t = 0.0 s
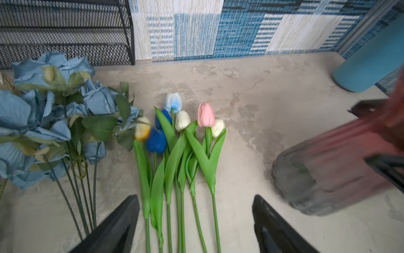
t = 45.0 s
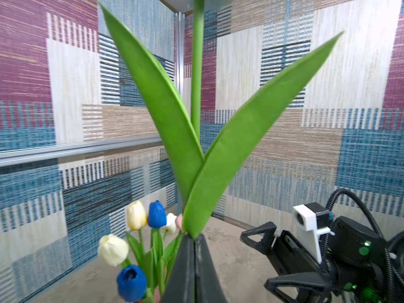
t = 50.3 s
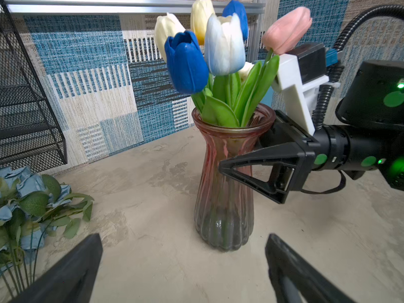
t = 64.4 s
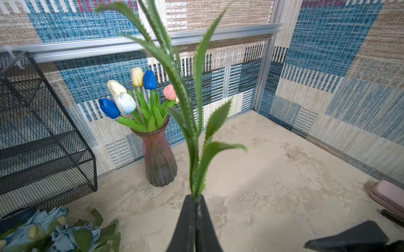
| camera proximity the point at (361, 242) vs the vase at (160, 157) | point at (361, 242) |
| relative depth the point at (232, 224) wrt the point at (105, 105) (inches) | 3.3 |
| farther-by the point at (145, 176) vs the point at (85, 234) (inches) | 8.7 |
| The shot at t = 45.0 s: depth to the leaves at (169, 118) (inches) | 3.0 |
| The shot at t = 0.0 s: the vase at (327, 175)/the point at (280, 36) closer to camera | vase at (327, 175) |
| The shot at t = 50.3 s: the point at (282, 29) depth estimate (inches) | 7.5 |
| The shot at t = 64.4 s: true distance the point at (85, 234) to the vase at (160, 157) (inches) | 8.0 |
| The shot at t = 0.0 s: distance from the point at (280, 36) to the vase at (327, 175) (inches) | 19.0 |
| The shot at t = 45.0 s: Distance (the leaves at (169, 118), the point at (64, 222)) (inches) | 26.4 |
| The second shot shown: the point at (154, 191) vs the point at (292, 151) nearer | point at (292, 151) |
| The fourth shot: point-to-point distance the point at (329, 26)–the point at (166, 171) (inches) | 27.9 |
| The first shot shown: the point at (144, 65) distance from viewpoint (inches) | 15.6 |
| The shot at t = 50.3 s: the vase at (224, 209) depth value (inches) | 9.9 |
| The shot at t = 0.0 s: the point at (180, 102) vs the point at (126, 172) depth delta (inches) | 2.0 |
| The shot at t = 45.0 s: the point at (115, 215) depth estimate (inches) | 27.2 |
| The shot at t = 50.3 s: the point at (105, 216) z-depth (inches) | 13.5 |
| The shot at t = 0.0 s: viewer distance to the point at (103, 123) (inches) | 7.0 |
